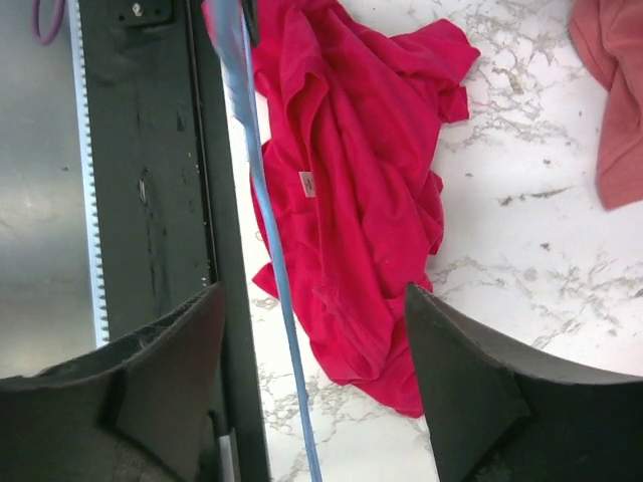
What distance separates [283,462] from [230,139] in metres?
0.334

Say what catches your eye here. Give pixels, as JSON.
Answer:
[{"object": "hanger wire", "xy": [266, 215]}]

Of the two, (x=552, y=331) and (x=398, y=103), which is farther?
(x=552, y=331)

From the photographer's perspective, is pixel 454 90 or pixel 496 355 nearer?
pixel 496 355

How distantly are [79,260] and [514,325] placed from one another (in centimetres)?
44.9

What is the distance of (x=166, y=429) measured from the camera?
9.2cm

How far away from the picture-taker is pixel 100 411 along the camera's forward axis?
0.214 feet

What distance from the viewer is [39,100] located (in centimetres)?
42.5

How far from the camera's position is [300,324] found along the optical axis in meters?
0.382

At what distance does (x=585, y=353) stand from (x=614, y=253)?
102 millimetres

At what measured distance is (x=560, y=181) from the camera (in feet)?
1.273

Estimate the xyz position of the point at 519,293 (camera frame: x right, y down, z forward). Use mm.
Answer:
(197, 51, 383)

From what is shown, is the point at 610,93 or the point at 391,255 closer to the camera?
the point at 391,255

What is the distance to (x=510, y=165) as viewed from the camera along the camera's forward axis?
39.2 centimetres

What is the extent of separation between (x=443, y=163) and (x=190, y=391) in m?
0.351

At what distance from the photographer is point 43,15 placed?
17.02 inches

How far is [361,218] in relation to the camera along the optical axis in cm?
35.2

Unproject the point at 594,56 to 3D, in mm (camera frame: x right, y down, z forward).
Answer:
(270, -182, 383)
